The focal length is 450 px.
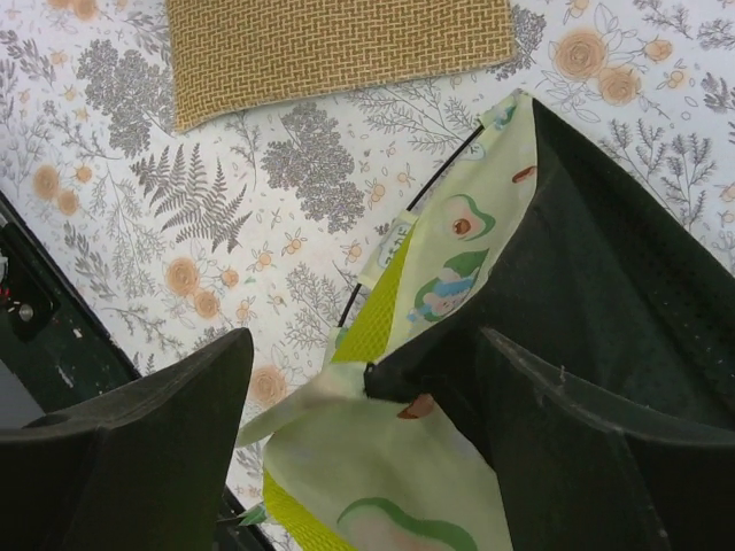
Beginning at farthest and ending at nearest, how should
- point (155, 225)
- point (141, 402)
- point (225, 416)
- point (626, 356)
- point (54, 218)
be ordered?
point (54, 218) → point (155, 225) → point (626, 356) → point (225, 416) → point (141, 402)

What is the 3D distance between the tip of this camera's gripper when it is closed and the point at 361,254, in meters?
0.277

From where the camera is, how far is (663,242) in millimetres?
347

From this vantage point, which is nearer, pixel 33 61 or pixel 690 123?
pixel 690 123

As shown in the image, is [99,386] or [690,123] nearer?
[690,123]

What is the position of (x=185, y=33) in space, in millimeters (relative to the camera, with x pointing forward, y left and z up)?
(453, 185, 251)

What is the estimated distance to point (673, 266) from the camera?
1.132 feet

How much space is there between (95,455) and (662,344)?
0.386m

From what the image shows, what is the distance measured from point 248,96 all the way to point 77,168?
23.5cm

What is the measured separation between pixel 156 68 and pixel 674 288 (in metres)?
0.535

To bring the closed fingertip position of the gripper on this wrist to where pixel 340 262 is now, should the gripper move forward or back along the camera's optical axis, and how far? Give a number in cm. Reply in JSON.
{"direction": "forward", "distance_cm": 27.9}

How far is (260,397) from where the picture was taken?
1.488ft

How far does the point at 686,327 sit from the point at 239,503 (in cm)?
44.1

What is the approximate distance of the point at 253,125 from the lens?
44.9 cm

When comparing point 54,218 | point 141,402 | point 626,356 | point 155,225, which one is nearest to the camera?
point 141,402

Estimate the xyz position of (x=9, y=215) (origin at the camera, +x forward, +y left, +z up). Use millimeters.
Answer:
(529, 425, 78)

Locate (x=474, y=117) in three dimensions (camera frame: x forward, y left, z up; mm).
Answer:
(393, -94, 143)

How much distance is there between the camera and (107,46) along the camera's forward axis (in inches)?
19.43

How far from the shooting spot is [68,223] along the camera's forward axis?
513 mm

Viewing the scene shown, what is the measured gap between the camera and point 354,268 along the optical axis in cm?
42.4

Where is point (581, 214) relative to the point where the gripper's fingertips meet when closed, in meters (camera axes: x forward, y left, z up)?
(0.204, -0.169, 0.071)

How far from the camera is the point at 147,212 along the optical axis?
484mm

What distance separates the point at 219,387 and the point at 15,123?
0.603 m

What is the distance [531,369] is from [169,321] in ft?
1.477

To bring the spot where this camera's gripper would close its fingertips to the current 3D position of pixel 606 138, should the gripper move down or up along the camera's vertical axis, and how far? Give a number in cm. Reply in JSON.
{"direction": "up", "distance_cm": 13.6}

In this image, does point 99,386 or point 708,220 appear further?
point 99,386

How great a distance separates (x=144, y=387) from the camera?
93mm
